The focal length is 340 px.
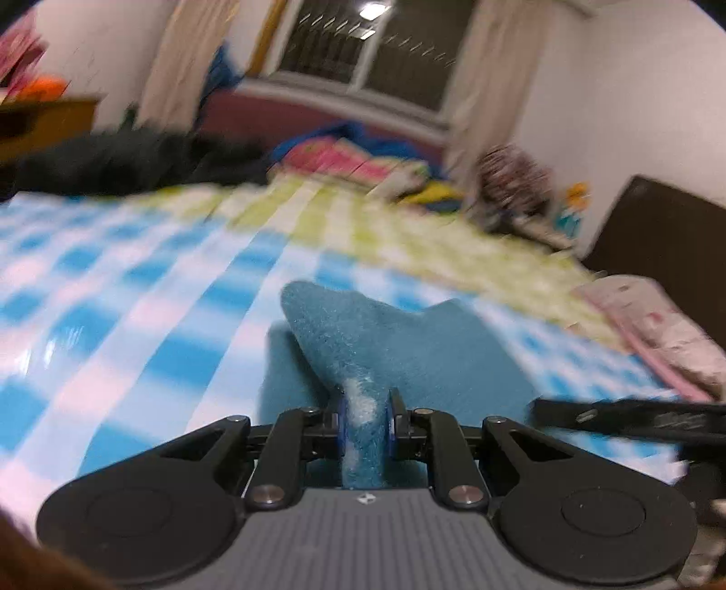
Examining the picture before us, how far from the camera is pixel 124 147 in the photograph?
0.46 meters

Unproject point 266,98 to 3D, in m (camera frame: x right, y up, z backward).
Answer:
(-0.615, 1.339, -1.710)

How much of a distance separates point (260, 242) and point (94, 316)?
286mm

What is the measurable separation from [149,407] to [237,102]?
216.0cm

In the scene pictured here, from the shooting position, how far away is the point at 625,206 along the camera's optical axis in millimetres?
1204

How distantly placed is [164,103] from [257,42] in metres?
0.73

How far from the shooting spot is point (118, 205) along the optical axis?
46.6 centimetres

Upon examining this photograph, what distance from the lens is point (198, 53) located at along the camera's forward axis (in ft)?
4.60

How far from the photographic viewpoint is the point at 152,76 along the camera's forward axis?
1350 millimetres

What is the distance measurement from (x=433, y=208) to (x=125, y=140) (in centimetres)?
151.1

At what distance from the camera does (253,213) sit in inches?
23.29

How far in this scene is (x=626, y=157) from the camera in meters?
1.25

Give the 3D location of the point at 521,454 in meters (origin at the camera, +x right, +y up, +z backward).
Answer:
(0.038, -0.034, -0.073)

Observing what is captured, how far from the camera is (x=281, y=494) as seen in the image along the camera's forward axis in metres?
0.06

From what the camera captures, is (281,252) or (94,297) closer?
(94,297)

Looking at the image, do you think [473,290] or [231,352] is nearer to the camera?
[231,352]

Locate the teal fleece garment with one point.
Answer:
[407, 345]
